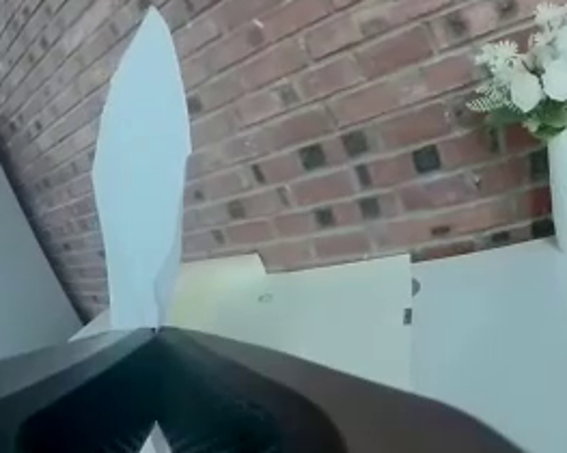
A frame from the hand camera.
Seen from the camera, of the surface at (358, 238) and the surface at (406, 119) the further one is the surface at (358, 238).
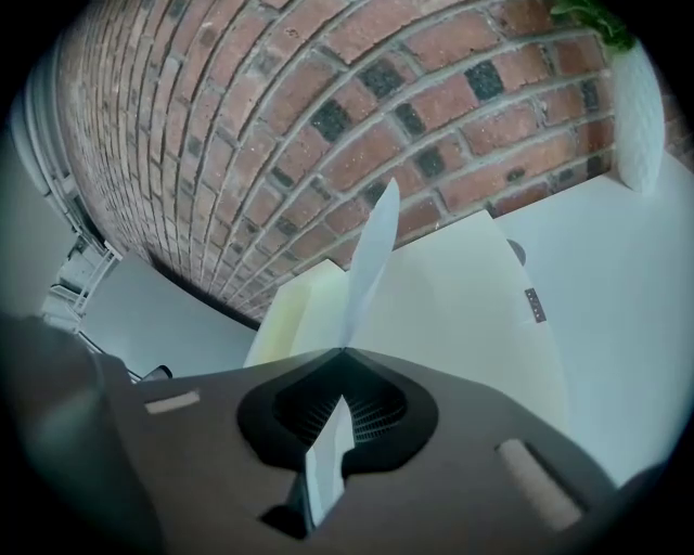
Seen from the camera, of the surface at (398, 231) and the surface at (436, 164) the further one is the surface at (398, 231).
